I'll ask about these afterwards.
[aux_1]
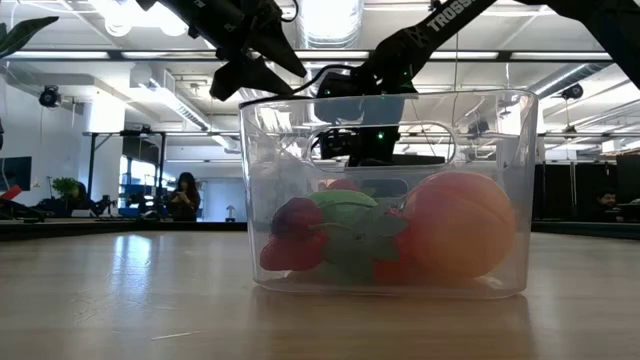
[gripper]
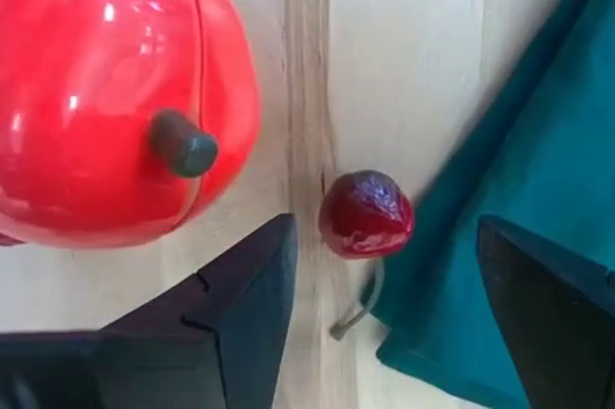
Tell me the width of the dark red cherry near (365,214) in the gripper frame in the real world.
~0.023 meters
